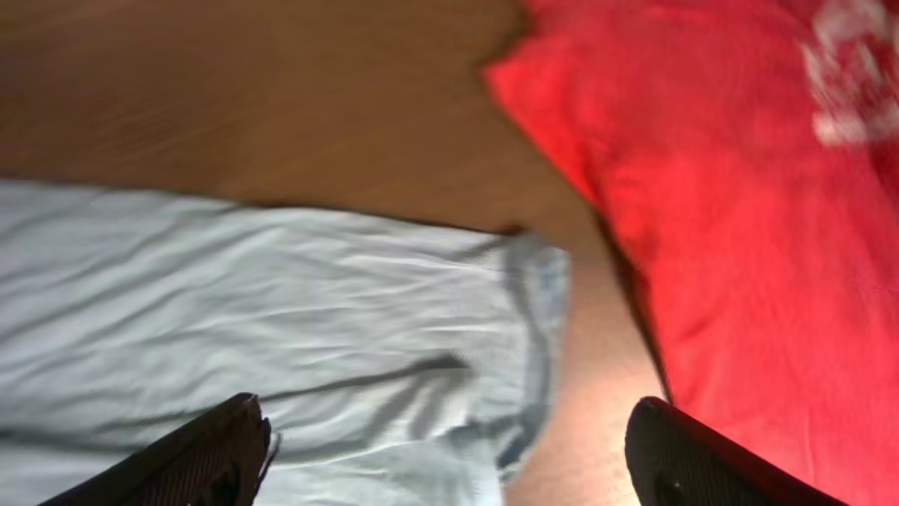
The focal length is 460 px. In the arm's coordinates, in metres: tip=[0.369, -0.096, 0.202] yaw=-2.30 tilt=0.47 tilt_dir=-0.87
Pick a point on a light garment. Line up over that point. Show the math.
Light garment: at (186, 301)
Spot straight below the gripper: (424, 317)
Error right in the image: about -0.153 m
Error up in the image: about 0.011 m
Image right, in the arm's axes = (cos(yaw), sin(yaw)) = (cos(-2.30), sin(-2.30)) = (-0.666, -0.746)
Image up, in the arm's axes = (-sin(yaw), cos(yaw)) = (0.746, -0.666)
Move = error right * image right + error up * image up = -0.153 * (-0.666, -0.746) + 0.011 * (0.746, -0.666) = (0.110, 0.107) m
New position = tip + move = (0.369, -0.096) + (0.110, 0.107) = (0.479, 0.011) m
Distance to move = sqrt(0.110^2 + 0.107^2) = 0.153 m
Lined up to begin with (within 0.02 m)? 0.153 >= 0.02, so no
